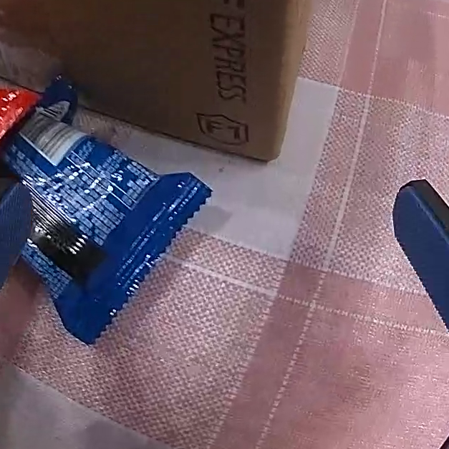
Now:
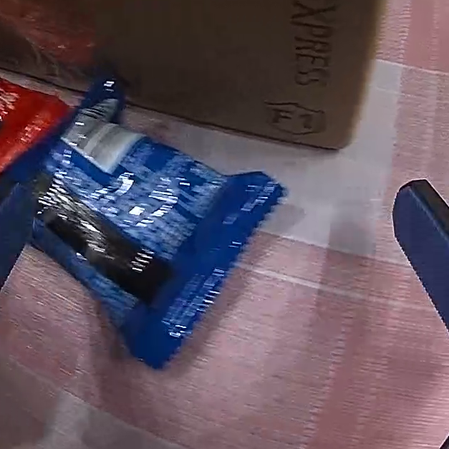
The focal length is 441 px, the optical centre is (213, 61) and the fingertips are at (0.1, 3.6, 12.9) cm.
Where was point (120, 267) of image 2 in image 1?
[59, 248]
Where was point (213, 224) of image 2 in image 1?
[141, 216]
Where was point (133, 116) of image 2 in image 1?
[85, 118]
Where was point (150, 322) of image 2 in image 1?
[83, 301]
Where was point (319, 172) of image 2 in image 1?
[246, 180]
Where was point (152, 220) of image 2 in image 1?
[88, 208]
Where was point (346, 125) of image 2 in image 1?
[270, 139]
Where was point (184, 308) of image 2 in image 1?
[116, 291]
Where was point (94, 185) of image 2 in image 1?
[42, 175]
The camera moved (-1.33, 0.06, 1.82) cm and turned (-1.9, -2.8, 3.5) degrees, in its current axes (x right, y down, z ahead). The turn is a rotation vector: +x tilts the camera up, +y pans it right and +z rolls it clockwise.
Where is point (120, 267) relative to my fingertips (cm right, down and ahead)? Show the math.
Match in image 1: (59, 248)
Lens distortion: too large to triangulate
Estimated depth ≈ 11.8 cm
Right of the camera ≈ -2.7 cm
Down from the camera ≈ 6.1 cm
Offset = (right, down, depth) − fingertips = (-2.7, 6.1, 11.8) − (0.1, 3.6, 12.9) = (-2.8, 2.5, -1.1) cm
Between the fingers? no
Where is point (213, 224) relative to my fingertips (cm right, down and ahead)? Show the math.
Match in image 1: (141, 216)
Lens distortion: too large to triangulate
Estimated depth ≈ 12.4 cm
Right of the camera ≈ 0.0 cm
Down from the camera ≈ 4.8 cm
Offset = (right, down, depth) − fingertips = (0.0, 4.8, 12.4) − (0.1, 3.6, 12.9) = (-0.1, 1.2, -0.5) cm
Between the fingers? yes
